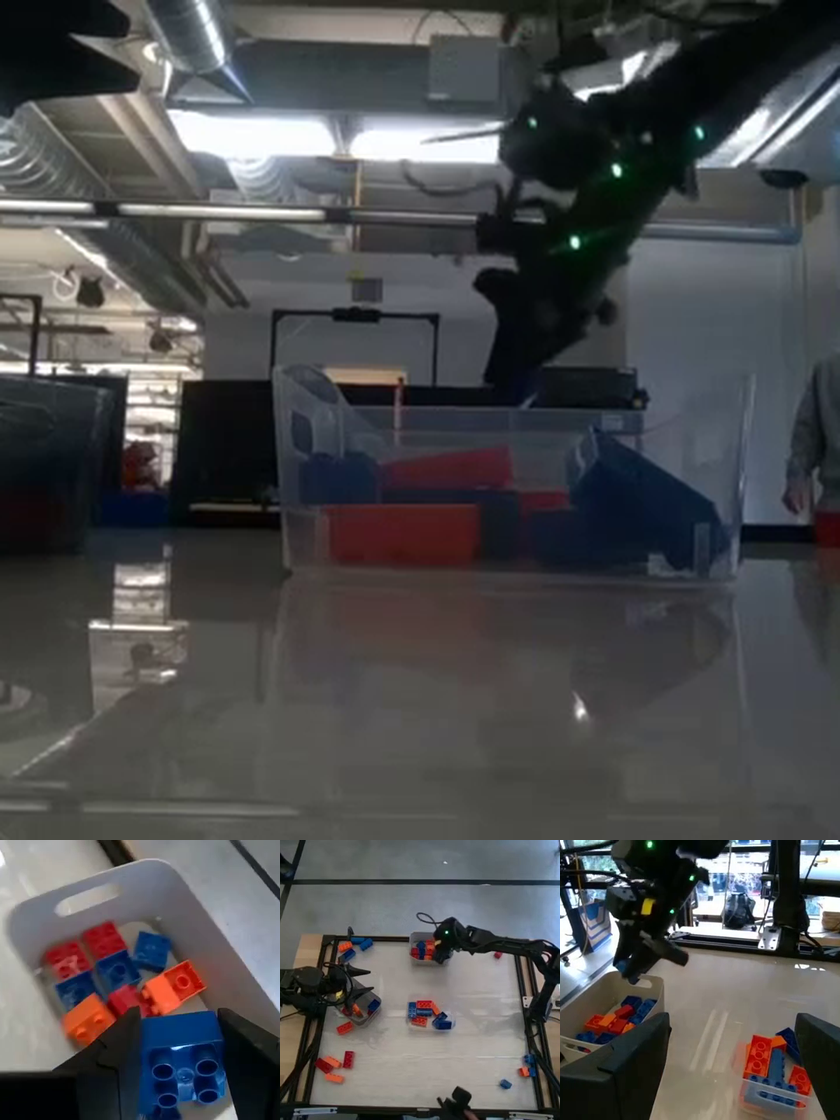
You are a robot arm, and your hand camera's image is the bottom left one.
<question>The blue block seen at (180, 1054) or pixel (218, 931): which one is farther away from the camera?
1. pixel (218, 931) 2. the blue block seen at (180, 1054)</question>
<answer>1</answer>
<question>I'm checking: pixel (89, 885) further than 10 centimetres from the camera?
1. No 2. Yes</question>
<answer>2</answer>
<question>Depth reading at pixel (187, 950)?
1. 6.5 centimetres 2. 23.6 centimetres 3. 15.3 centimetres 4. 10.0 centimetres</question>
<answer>2</answer>
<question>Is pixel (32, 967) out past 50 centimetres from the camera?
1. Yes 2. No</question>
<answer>2</answer>
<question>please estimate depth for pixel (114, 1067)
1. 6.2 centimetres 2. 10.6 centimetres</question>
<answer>1</answer>
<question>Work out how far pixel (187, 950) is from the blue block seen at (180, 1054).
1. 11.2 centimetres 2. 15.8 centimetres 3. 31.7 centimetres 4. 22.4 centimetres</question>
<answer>2</answer>
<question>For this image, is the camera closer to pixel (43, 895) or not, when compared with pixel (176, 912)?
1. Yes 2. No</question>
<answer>1</answer>
